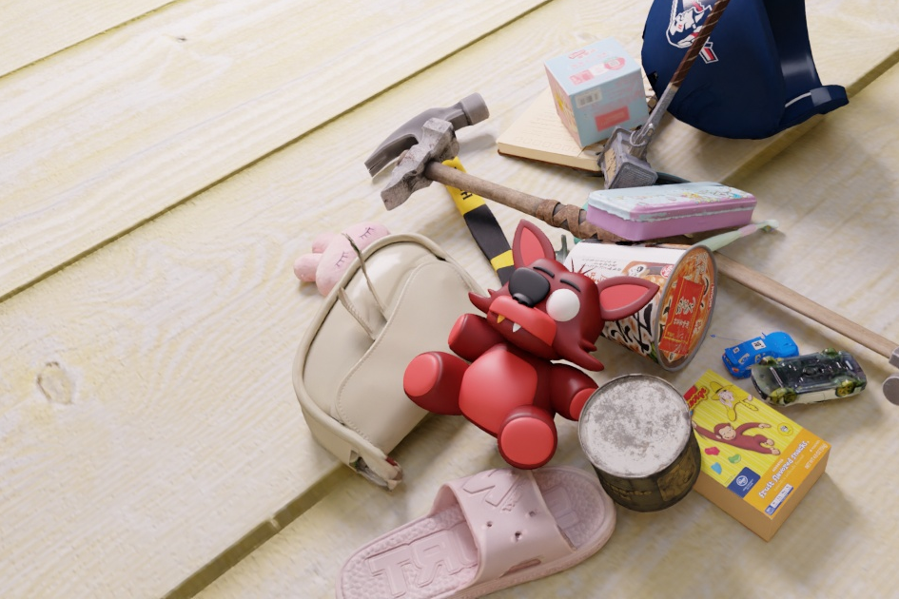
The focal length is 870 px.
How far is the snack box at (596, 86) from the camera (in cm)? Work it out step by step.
Edge pixels: (577, 49), (610, 137)
Physical span ≈ 11.3 cm
Span in pixels = sqrt((610 - 577)^2 + (137 - 49)^2) = 94 px
Depth = focal length * physical span / span in pixels = 870 * 11.3 / 94 = 104.6 cm
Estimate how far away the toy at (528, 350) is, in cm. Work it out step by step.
Edge pixels: (633, 277), (513, 466)
Physical span ≈ 19.9 cm
Span in pixels = sqrt((633 - 513)^2 + (466 - 277)^2) = 224 px
Depth = focal length * physical span / span in pixels = 870 * 19.9 / 224 = 77.3 cm
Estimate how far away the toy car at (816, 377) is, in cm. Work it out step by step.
Edge pixels: (754, 385), (862, 369)
Physical span ≈ 10.1 cm
Span in pixels = sqrt((862 - 754)^2 + (385 - 369)^2) = 109 px
Depth = focal length * physical span / span in pixels = 870 * 10.1 / 109 = 80.6 cm
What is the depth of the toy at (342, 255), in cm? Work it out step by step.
Edge pixels: (305, 282), (368, 222)
Physical span ≈ 9.7 cm
Span in pixels = sqrt((368 - 305)^2 + (282 - 222)^2) = 87 px
Depth = focal length * physical span / span in pixels = 870 * 9.7 / 87 = 97.0 cm
